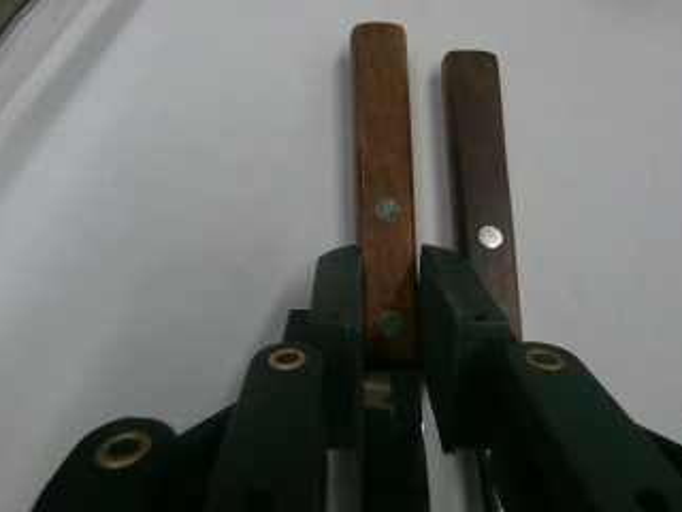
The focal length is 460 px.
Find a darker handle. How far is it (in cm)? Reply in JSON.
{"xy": [476, 150], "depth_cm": 12.1}
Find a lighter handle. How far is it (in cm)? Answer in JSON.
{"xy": [384, 161], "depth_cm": 10.2}
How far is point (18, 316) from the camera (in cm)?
10.7
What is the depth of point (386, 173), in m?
0.101
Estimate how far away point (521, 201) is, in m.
0.128
